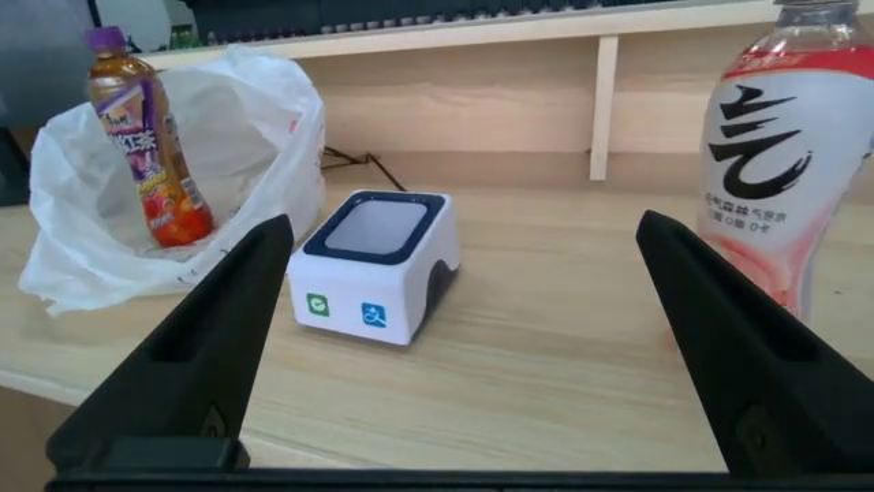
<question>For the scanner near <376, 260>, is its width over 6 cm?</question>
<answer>yes</answer>
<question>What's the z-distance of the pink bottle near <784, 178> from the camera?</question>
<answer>0.198 m</answer>
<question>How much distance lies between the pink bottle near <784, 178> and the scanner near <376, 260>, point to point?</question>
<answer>0.224 m</answer>
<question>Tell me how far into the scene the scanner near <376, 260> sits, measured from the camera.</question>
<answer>0.303 m</answer>
